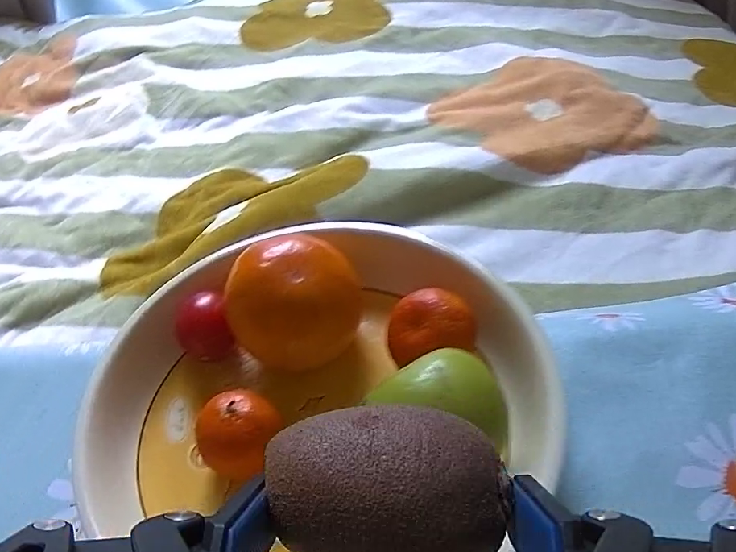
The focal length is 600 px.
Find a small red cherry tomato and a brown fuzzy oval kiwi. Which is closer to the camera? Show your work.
Small red cherry tomato: at (204, 325), depth ≈ 26.5 cm
Brown fuzzy oval kiwi: at (387, 497), depth ≈ 11.7 cm
Comparison: 11.7 < 26.5
Answer: brown fuzzy oval kiwi
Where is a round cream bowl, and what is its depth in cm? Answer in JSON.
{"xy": [102, 404], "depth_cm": 24.2}
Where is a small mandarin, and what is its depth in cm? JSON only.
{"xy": [431, 325], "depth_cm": 24.4}
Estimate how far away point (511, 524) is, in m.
0.12
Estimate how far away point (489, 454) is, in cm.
12.8
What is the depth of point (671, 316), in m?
0.28
